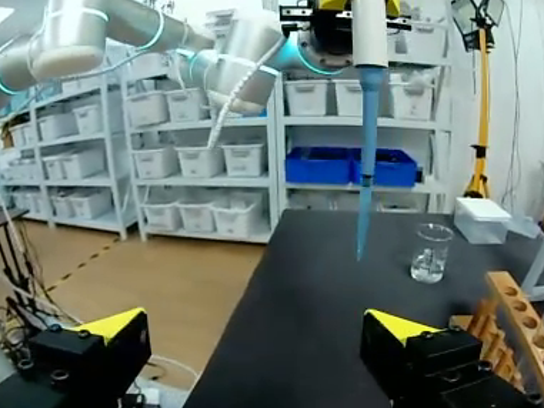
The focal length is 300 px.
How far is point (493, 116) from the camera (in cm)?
182.8
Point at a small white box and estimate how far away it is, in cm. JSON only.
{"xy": [306, 96], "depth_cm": 181.0}
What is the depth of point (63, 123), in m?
2.494
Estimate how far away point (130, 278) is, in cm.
188.7
